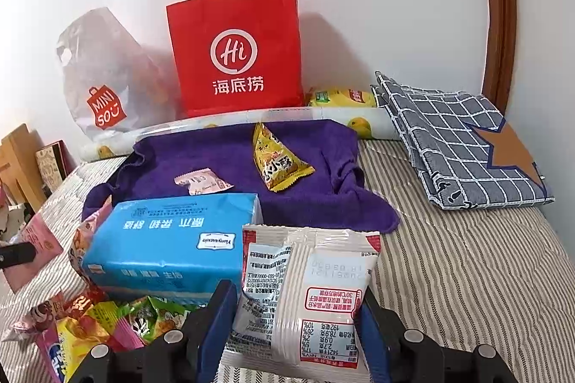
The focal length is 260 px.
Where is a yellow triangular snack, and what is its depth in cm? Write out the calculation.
Location: (278, 164)
Opposite edges: (260, 175), (286, 147)
Size in pixels = sqrt((286 - 260)**2 + (175 - 147)**2) = 38 px
Physical size ~ 4.8 cm
Depth = focal length * physical size / size in pixels = 260 * 4.8 / 38 = 32.8 cm
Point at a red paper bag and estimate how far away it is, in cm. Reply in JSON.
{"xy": [238, 52], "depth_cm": 37.2}
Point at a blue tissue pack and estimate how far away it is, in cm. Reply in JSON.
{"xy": [170, 243], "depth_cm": 18.1}
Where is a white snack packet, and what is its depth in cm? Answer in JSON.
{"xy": [310, 298], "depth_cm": 10.2}
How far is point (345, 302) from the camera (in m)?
0.099
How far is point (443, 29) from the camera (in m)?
0.395
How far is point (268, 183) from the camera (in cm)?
30.7
